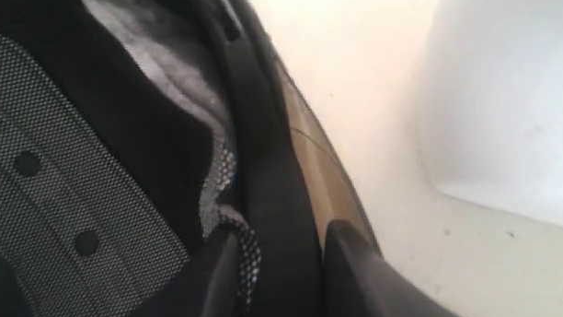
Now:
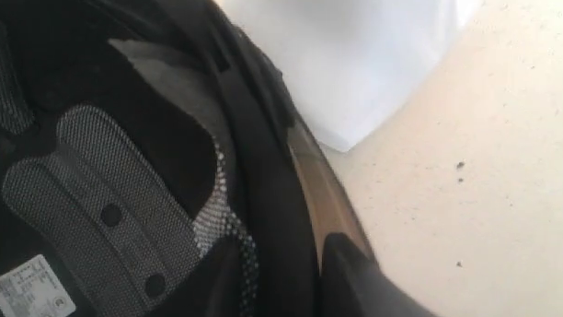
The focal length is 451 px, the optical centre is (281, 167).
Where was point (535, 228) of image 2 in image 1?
out of view
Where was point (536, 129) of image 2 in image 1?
out of view
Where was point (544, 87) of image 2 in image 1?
out of view
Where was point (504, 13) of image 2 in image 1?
out of view
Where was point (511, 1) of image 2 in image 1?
out of view
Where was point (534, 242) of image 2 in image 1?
out of view
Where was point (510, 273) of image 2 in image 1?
out of view
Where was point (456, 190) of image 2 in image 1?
out of view
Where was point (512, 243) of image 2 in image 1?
out of view
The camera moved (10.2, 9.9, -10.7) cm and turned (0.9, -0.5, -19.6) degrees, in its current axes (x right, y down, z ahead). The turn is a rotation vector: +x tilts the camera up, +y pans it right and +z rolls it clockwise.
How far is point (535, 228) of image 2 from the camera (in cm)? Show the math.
Match in image 1: out of view, so can't triangulate
Estimated depth ≈ 28.7 cm
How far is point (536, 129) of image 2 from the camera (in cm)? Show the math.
Match in image 1: out of view, so can't triangulate
Estimated depth ≈ 31.2 cm
